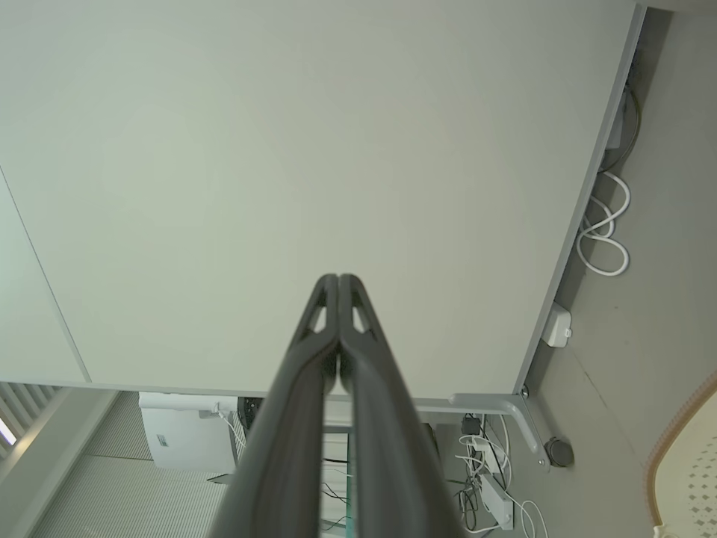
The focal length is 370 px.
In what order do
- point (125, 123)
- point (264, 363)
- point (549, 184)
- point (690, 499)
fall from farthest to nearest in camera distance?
point (264, 363) > point (549, 184) > point (125, 123) > point (690, 499)

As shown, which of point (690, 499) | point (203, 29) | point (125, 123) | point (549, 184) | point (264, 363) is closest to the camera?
point (690, 499)

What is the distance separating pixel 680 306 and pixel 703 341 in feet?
0.215

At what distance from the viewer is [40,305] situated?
851 millimetres

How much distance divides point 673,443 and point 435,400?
2.154ft

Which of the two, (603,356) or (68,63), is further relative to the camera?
(603,356)

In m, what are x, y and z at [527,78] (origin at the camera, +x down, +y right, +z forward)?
(-0.325, 0.287, 0.623)

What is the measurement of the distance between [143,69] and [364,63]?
14.99 inches

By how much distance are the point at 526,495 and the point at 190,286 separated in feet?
3.687

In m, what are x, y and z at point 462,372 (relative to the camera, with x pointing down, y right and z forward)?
(0.274, 0.274, 0.979)

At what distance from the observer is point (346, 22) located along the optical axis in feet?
1.897

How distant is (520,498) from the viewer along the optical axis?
113.0 centimetres

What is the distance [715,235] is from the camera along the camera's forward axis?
0.528 metres

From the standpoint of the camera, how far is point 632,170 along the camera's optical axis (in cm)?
69.5

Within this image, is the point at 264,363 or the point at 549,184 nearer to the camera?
the point at 549,184

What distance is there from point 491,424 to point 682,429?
1.068m

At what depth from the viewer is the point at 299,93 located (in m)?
0.630

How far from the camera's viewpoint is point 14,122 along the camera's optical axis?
0.633 m

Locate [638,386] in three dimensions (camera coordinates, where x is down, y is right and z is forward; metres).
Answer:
(0.215, 0.511, 0.672)

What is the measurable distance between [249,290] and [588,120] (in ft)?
2.492

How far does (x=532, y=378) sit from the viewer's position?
1076mm

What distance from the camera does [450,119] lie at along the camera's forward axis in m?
0.655

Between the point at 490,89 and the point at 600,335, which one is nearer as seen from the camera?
the point at 490,89
